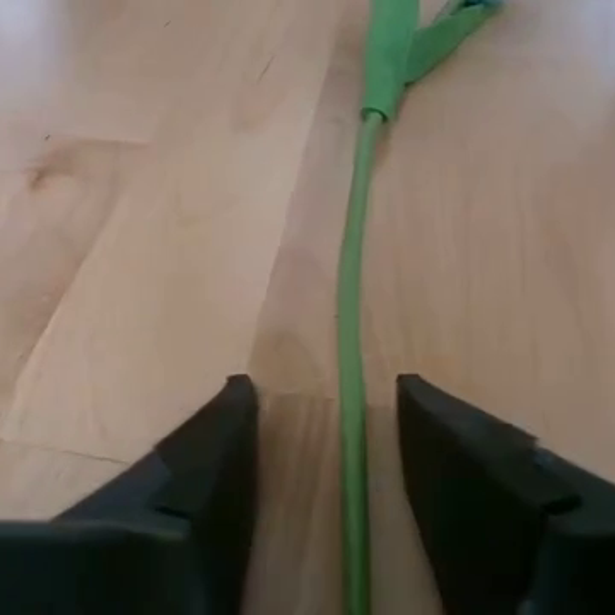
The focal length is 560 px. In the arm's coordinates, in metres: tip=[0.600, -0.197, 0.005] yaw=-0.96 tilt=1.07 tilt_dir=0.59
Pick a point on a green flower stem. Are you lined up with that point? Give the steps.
Green flower stem: pixel (354, 292)
Going straight down, the gripper lands at: (322, 409)
Error right in the picture ≈ 0.008 m
Error up in the picture ≈ 0.025 m
Picture right, in the arm's axes = (cos(yaw), sin(yaw)) = (cos(-0.96), sin(-0.96)) = (0.574, -0.819)
Picture up, in the arm's axes = (-sin(yaw), cos(yaw)) = (0.819, 0.574)
Move = error right · picture right + error up · picture up = 0.008 · (0.574, -0.819) + 0.025 · (0.819, 0.574) = (0.025, 0.008) m
Goal = tip + move = (0.600, -0.197) + (0.025, 0.008) = (0.625, -0.189) m
Distance to move = √(0.025² + 0.008²) = 0.026 m
Lined up (within 0.02 m)? 0.026 ≥ 0.02, so no
